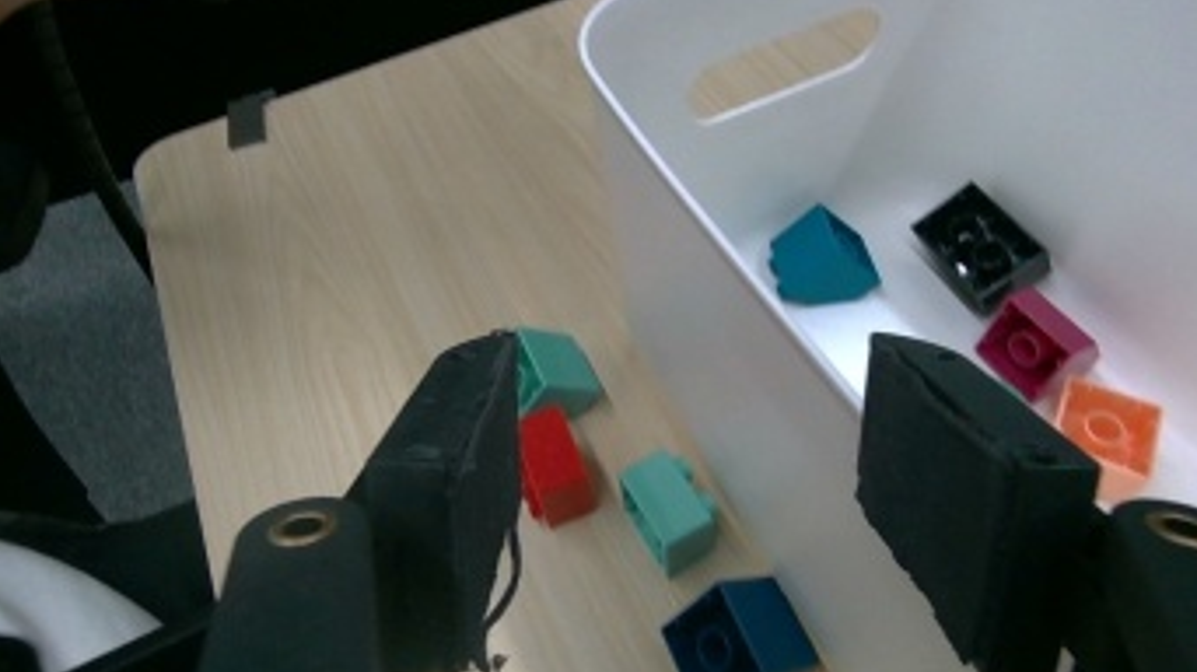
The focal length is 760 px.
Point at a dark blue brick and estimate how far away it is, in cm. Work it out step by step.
Location: (740, 645)
Edge pixels: (681, 671), (792, 610)
Apparent size = sqrt((792 - 681)**2 + (671 - 610)**2) = 127 px
Real size ~ 4.0 cm
Distance = focal length * real size / apparent size = 760 * 4.0 / 127 = 23.9 cm
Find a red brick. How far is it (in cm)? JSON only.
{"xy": [558, 467], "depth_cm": 26.4}
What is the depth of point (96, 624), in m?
0.30
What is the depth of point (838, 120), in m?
0.31
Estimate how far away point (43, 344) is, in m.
1.16
